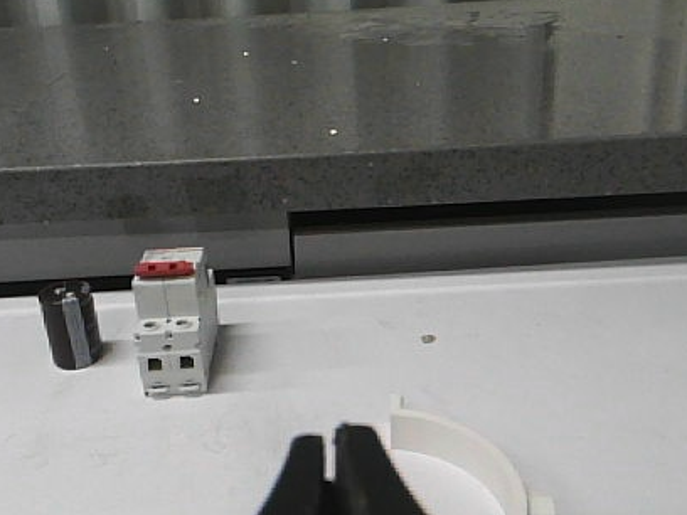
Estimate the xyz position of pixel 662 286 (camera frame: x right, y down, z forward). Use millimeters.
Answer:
(210, 19, 552)

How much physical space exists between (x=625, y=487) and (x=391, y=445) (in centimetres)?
11.0

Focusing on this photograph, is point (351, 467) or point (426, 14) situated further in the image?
point (426, 14)

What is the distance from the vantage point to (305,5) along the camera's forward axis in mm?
1067

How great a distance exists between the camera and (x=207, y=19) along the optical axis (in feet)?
3.527

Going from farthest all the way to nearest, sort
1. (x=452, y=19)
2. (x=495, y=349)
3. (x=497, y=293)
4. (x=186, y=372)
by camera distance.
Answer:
(x=452, y=19)
(x=497, y=293)
(x=495, y=349)
(x=186, y=372)

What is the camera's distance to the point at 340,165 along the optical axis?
1.787ft

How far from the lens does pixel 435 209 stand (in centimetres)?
58.3

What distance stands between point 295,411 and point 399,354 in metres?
0.080

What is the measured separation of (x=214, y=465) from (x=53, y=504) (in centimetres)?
7.7

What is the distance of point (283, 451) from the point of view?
0.418 m

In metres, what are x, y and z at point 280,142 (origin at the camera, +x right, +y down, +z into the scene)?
(-0.044, -0.079, 0.570)

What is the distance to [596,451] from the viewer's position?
1.336 ft

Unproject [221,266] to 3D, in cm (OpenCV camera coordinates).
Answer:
(-8.6, 0.7, 58.2)

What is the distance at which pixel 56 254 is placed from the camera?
58.0 cm

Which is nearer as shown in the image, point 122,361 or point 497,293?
point 122,361

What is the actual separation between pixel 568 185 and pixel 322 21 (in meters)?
0.535

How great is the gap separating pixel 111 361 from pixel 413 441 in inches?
7.91

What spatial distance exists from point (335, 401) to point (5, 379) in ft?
0.658

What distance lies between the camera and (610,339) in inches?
19.61

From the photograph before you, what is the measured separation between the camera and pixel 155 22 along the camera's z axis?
104.7 cm

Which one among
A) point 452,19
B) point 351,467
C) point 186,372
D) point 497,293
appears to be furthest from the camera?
point 452,19

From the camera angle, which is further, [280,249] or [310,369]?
[280,249]
